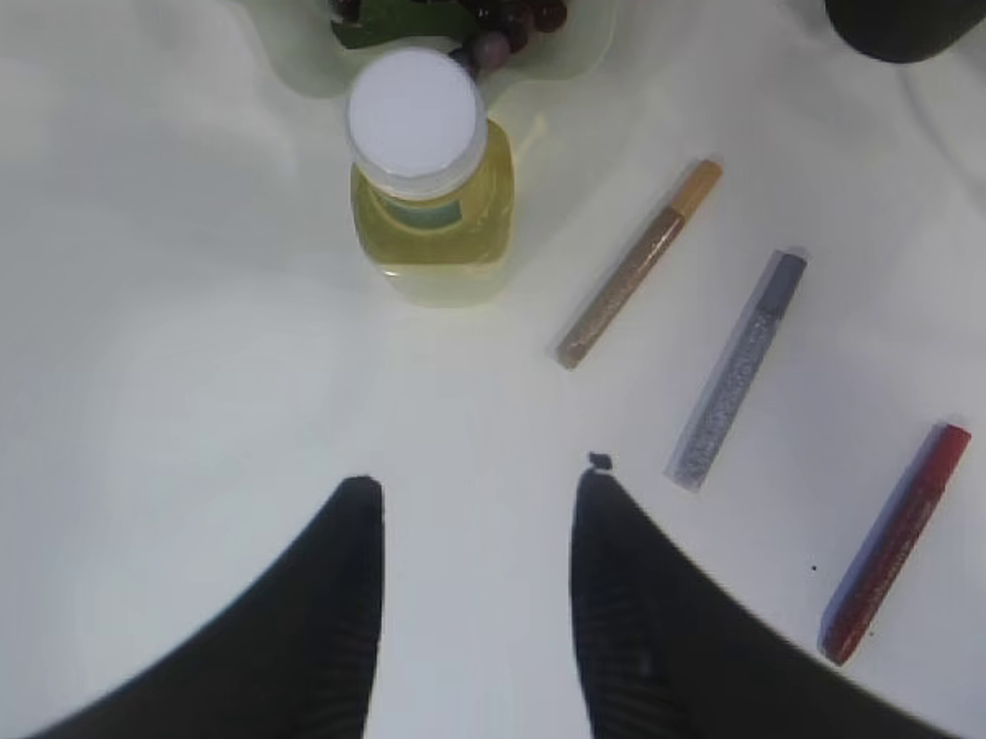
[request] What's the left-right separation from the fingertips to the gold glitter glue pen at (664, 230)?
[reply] Around 3.9 inches right.
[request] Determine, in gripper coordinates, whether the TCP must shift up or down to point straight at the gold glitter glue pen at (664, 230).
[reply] Shift down.
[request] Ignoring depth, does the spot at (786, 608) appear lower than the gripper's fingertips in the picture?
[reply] Yes.
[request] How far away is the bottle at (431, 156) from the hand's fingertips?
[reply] Close to 5.2 inches.
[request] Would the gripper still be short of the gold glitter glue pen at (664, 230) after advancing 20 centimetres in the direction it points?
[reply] Yes.
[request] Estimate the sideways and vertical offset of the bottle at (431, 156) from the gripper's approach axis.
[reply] Move 0.5 inches left and 1.3 inches up.
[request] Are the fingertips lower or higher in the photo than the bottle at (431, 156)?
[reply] The fingertips are lower in the photo.
